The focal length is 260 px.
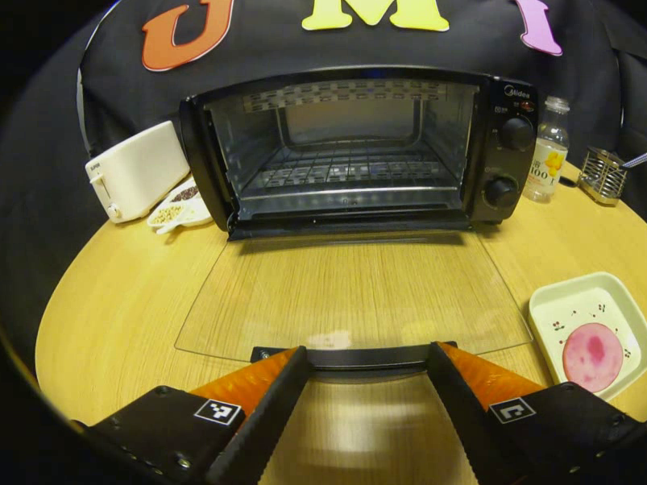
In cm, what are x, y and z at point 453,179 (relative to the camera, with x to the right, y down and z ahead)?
(12.8, -7.4, 22.8)

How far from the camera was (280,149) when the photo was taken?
14.83 inches

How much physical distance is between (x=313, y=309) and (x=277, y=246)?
0.098 m

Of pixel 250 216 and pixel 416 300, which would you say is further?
pixel 250 216

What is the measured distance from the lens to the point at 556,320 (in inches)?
5.28

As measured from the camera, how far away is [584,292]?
0.141 metres

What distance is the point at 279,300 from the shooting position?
8.42 inches

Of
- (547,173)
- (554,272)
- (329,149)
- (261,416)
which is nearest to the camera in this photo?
(261,416)

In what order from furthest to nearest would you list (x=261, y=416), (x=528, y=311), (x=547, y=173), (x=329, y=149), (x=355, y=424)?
(x=329, y=149) > (x=547, y=173) > (x=528, y=311) > (x=355, y=424) > (x=261, y=416)

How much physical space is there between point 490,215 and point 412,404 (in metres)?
0.206

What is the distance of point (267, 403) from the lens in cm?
8.7

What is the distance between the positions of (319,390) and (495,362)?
0.123 meters

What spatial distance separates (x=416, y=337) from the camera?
0.163 metres

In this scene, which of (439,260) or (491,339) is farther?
(439,260)

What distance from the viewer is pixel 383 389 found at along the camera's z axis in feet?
0.452

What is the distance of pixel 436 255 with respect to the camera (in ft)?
0.736

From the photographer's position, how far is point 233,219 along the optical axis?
0.865 ft

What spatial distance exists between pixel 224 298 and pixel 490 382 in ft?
0.715

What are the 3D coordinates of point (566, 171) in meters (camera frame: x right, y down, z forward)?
(0.493, -0.175, 0.336)

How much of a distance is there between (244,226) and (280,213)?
4.4cm

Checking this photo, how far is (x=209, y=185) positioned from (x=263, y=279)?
0.117 m

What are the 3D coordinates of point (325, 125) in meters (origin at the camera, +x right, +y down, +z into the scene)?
(-0.005, -0.206, 0.365)
